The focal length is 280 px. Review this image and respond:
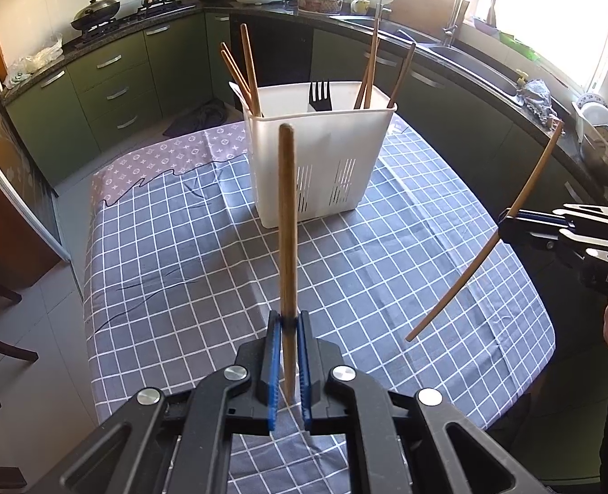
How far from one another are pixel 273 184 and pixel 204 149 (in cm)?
21.8

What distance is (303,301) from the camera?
0.290 m

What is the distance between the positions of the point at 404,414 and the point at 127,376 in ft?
0.908

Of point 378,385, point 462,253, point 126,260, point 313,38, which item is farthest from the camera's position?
point 313,38

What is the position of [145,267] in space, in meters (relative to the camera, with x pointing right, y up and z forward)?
(-0.189, -0.024, 0.293)

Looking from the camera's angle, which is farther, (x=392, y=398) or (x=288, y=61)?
(x=288, y=61)

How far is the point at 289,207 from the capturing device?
0.342 ft

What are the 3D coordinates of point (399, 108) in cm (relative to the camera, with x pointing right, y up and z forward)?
(34.2, 48.8, 85.1)

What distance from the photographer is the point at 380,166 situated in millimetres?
417

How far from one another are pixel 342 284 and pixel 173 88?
1766 mm

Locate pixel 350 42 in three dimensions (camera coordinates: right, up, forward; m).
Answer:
(0.179, 0.740, 0.795)

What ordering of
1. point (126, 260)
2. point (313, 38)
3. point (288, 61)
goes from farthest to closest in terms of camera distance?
1. point (288, 61)
2. point (313, 38)
3. point (126, 260)

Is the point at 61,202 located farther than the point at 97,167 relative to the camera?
No

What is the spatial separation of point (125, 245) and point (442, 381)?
1.369 feet

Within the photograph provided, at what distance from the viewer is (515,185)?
0.674 metres

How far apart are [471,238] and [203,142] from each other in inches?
18.01

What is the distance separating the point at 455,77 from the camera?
0.623 meters

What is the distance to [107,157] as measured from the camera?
4.541 ft

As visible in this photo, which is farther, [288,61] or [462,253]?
[288,61]

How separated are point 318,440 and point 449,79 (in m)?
0.919

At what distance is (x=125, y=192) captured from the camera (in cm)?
35.5

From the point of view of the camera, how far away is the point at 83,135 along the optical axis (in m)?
1.146

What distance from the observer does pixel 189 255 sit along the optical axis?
0.308 metres
